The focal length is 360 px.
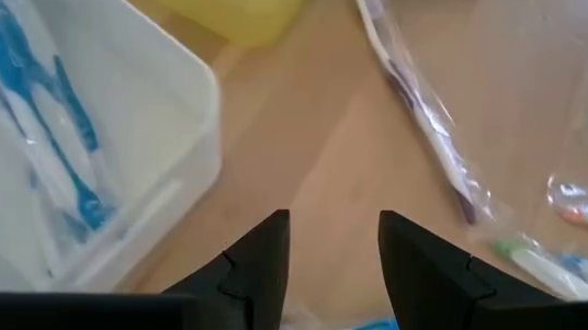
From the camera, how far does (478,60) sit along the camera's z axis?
25.4 centimetres

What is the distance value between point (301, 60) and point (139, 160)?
0.405ft

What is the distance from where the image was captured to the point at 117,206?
0.204m

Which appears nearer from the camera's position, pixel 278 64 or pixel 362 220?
pixel 362 220

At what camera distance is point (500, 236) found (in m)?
0.214

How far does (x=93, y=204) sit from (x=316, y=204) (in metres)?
0.121

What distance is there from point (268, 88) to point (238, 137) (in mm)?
40

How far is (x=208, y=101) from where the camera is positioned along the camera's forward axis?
145 millimetres

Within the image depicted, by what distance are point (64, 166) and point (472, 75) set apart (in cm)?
25.8

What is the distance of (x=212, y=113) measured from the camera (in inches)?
5.63

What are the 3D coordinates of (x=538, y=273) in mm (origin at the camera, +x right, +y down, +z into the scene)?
(142, 63, 202)

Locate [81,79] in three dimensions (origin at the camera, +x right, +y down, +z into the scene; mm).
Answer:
(-135, -55, 227)

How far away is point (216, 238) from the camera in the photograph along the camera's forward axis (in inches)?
8.10

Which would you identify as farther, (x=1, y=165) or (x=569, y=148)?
(x=569, y=148)

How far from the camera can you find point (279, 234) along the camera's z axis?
8.6 centimetres

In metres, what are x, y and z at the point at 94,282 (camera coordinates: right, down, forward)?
(-0.091, 0.054, 0.163)

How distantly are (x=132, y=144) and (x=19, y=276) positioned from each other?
9.1cm

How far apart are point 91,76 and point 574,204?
0.320 meters

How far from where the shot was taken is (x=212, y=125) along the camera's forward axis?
0.477ft

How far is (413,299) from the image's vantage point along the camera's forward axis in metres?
0.080
